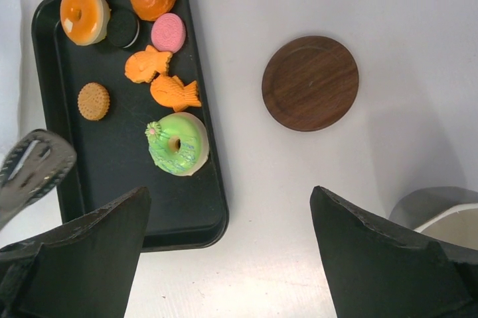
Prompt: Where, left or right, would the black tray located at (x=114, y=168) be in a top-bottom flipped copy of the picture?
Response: Left

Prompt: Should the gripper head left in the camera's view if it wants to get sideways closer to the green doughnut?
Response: Yes

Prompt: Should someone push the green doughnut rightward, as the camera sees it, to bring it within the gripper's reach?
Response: Yes

